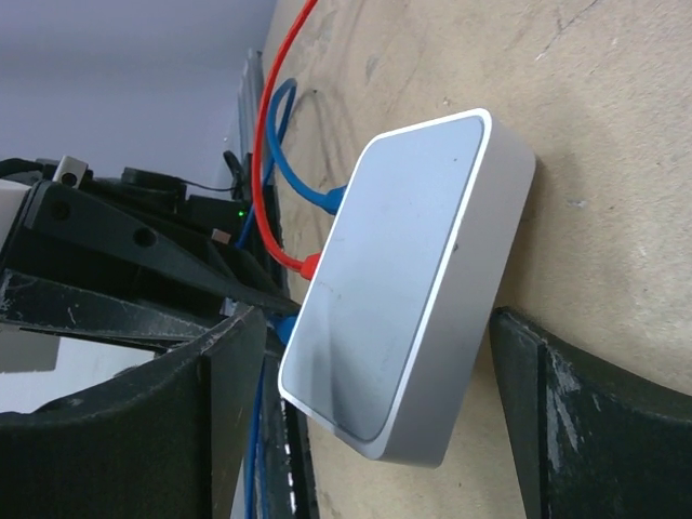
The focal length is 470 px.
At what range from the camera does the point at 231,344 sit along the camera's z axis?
4.92 inches

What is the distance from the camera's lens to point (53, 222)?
0.657 feet

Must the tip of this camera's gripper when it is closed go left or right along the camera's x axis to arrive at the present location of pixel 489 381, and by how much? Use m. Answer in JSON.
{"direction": "right", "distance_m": 0.039}

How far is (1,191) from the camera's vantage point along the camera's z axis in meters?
0.208

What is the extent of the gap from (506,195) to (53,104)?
2.390 ft

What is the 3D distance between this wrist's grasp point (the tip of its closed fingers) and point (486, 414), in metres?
0.047

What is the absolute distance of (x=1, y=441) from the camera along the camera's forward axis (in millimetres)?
49

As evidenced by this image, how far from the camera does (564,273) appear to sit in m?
0.133

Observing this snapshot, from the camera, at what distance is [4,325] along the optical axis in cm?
19.8

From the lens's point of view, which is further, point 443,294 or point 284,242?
point 284,242

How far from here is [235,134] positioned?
2.311ft

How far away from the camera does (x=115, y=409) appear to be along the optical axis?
7.1 centimetres

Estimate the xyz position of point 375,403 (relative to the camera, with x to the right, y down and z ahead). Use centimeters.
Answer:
(0.8, 4.0, 12.9)

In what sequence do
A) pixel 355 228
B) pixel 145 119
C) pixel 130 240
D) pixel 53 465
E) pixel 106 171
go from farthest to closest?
1. pixel 106 171
2. pixel 145 119
3. pixel 130 240
4. pixel 355 228
5. pixel 53 465

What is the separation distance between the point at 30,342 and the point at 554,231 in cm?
146.4

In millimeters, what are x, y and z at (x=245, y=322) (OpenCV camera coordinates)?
(-29, 19, 142)

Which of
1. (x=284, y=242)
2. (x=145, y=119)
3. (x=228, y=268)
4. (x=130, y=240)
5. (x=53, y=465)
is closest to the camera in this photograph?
(x=53, y=465)

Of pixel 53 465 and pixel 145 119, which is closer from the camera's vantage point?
pixel 53 465

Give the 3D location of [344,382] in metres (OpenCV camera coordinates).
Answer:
(0.000, 0.038, 0.143)

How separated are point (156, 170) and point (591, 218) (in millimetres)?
772

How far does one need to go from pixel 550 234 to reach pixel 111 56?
0.669 meters

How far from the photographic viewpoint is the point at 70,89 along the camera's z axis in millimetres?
661

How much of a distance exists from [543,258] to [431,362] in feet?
0.165

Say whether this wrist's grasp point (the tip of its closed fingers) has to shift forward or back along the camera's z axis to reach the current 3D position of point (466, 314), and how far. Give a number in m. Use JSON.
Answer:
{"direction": "back", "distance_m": 0.020}

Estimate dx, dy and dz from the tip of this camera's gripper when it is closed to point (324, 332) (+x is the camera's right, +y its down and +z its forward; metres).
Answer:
(-0.017, -0.003, 0.014)

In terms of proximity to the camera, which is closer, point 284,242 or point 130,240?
point 130,240

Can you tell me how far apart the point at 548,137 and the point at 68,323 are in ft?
0.660
